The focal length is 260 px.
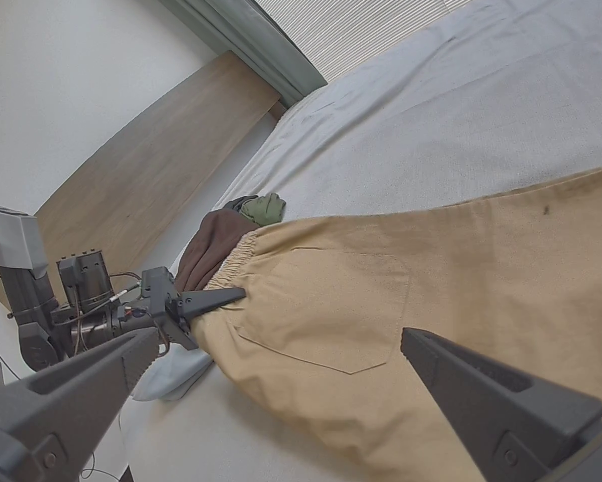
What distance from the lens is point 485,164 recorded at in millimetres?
248

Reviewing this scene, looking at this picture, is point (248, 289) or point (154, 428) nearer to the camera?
point (248, 289)

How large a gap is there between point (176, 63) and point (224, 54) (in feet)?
0.875

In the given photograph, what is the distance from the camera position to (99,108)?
0.775m

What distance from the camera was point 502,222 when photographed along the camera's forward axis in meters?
0.193

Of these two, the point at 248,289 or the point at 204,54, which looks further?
the point at 204,54

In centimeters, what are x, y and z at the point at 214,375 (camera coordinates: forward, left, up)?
(35.0, 12.0, -19.7)

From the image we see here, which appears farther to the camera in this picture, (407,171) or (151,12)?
(151,12)

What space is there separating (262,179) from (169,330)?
0.596 m

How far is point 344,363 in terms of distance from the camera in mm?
219

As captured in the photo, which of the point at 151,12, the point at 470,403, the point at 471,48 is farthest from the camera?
the point at 151,12

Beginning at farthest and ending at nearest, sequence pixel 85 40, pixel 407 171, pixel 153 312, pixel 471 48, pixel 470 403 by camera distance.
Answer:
1. pixel 85 40
2. pixel 471 48
3. pixel 407 171
4. pixel 153 312
5. pixel 470 403

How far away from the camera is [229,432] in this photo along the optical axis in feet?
0.858

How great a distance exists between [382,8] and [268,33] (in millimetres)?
540

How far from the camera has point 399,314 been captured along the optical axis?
0.715ft

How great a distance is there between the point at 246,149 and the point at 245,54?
51.1 centimetres

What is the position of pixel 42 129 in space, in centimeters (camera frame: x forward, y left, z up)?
(63.0, 95.7, 38.0)

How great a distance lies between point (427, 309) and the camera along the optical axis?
0.204m

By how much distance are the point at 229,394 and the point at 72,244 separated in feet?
2.584

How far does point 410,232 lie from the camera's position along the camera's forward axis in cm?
25.0

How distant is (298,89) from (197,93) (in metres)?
0.523

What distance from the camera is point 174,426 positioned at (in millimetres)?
321

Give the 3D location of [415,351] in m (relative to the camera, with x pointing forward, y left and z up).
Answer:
(0.101, -0.047, -0.046)
